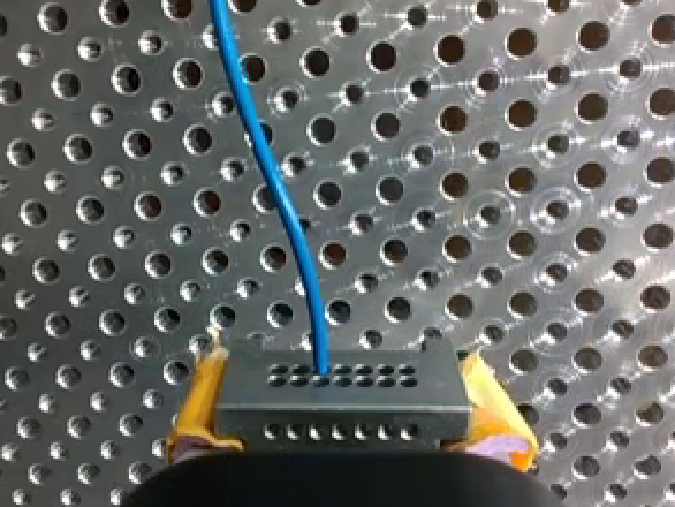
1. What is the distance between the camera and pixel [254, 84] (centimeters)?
21.6 centimeters.
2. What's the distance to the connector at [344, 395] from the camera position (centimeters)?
12.1 centimeters.
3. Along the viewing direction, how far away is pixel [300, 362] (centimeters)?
13.0 centimeters.
